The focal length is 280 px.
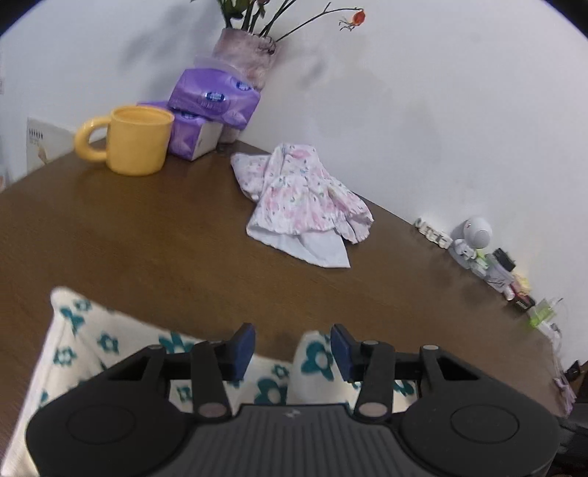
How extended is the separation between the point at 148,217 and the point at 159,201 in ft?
0.120

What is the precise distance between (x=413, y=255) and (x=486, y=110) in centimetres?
42.4

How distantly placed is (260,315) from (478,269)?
66.0 cm

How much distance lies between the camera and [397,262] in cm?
44.9

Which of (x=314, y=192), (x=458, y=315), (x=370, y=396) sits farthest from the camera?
(x=458, y=315)

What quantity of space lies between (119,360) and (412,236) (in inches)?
23.79

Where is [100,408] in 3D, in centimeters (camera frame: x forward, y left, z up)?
(5.0, 5.0, -3.7)

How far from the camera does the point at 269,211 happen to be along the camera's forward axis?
0.336m

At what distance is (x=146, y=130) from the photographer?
0.281m

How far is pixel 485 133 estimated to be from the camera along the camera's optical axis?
491 millimetres

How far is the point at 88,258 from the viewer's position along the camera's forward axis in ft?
0.645

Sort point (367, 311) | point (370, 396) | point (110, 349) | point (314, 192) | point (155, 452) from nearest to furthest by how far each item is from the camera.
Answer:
point (155, 452)
point (370, 396)
point (110, 349)
point (367, 311)
point (314, 192)

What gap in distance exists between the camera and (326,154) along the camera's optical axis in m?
0.602

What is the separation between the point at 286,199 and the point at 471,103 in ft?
1.755

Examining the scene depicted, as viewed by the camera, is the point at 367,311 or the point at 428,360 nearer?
the point at 428,360

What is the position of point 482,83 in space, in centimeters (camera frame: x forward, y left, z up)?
(41.8, -44.9, 43.3)

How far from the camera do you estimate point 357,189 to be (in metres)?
0.641

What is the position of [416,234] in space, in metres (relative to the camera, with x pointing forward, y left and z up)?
(0.615, -0.301, 0.077)

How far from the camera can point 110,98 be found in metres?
0.543

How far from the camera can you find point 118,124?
262mm

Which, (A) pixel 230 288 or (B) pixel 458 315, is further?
(B) pixel 458 315

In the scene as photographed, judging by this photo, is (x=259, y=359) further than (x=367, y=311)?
No

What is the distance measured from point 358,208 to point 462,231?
472 millimetres
